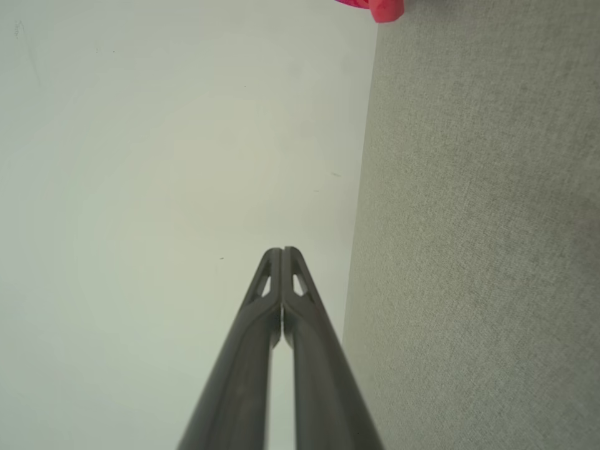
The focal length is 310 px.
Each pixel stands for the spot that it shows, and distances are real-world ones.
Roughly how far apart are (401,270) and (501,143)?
0.14 metres

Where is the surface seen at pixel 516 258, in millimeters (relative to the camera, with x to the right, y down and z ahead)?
(108, 17, 153)

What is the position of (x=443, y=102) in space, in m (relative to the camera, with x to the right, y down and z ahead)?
(0.097, -0.083, 0.214)

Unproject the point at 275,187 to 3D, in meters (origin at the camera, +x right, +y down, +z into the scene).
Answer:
(-0.049, -0.073, 0.615)

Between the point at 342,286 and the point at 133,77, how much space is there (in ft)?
1.89

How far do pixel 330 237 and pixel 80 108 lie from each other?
1.698ft

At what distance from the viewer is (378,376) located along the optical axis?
1.069 ft

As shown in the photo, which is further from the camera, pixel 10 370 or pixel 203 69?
pixel 10 370

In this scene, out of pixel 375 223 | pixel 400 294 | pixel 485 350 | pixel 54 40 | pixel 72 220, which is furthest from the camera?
pixel 72 220

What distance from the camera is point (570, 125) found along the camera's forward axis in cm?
12.7

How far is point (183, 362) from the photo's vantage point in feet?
2.25

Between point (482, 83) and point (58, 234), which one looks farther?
point (58, 234)

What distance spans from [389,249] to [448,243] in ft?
0.32

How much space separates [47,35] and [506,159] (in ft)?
2.17

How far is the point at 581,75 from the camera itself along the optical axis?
0.12m

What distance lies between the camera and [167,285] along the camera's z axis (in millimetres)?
629

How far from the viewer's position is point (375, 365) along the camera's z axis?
1.095 ft

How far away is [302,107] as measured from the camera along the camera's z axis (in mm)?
564

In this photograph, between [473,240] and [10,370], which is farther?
[10,370]

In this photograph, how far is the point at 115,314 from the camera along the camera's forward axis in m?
0.65

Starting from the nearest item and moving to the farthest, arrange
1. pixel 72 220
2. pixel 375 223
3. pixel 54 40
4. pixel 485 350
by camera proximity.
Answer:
pixel 485 350, pixel 375 223, pixel 54 40, pixel 72 220

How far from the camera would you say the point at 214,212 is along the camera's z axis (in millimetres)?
617

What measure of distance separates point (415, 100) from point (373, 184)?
0.11 m
